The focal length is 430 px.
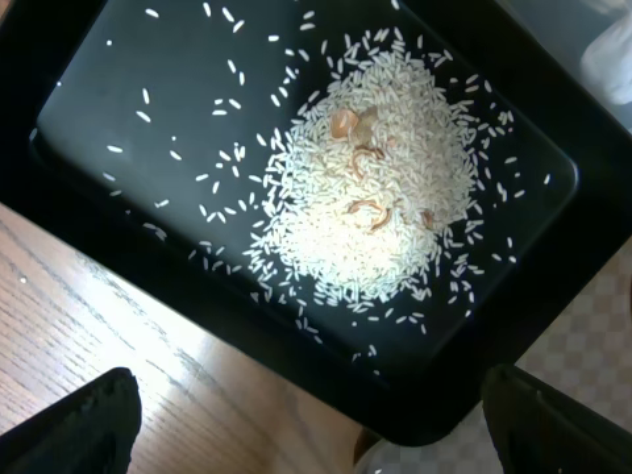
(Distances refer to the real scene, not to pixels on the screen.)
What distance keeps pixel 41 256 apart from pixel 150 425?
0.119m

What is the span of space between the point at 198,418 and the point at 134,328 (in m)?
0.069

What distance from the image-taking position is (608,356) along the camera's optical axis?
0.272 m

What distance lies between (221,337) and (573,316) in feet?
0.690

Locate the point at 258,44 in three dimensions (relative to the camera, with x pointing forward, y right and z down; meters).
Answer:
(0.205, -0.028, -0.093)

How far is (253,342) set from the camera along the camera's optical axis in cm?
21.4

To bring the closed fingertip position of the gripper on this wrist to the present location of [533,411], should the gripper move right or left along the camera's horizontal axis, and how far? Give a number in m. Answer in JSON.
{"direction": "right", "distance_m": 0.042}

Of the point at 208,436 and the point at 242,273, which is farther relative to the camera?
the point at 208,436

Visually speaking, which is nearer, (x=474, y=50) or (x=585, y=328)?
(x=474, y=50)

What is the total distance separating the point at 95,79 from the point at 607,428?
0.228m

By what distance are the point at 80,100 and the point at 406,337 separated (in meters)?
0.215

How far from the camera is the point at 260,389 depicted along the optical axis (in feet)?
0.845

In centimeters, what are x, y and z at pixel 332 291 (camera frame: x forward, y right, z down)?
(24.2, 0.9, 3.1)

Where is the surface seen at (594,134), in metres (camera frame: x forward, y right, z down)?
(0.207, 0.134, -0.049)

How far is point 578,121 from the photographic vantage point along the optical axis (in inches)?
8.10

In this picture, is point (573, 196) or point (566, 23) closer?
point (566, 23)

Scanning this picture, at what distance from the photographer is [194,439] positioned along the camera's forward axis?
26.2 centimetres

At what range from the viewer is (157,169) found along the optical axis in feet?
0.706

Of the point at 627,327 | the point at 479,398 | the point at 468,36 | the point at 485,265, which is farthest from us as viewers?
the point at 627,327

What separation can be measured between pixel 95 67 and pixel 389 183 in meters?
0.154

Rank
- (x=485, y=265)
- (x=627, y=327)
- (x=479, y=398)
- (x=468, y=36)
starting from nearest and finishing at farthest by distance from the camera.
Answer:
(x=468, y=36), (x=479, y=398), (x=485, y=265), (x=627, y=327)

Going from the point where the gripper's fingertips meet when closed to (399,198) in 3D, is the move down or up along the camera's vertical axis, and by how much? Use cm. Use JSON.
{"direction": "up", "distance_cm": 5.4}

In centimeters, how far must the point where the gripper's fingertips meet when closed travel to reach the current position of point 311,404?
18.3

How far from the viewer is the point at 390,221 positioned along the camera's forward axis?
231 mm

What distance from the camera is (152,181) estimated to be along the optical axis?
21.6cm

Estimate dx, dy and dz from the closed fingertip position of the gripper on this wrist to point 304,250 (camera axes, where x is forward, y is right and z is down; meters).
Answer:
(0.138, -0.004, -0.026)

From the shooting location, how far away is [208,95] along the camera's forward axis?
0.685 feet
